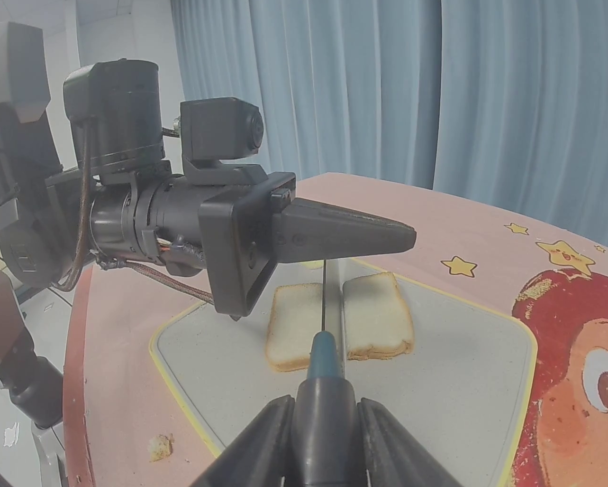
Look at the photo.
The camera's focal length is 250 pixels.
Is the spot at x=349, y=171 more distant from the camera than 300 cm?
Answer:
nope
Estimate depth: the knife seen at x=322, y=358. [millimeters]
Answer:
Approximately 85 mm.
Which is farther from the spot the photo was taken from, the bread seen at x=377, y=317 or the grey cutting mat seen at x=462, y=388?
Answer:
The bread.
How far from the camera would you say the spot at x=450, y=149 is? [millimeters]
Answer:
That's 750 mm.
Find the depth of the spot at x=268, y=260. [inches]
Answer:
That's 4.9 in.
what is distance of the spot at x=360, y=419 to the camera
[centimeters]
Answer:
6.9 cm.
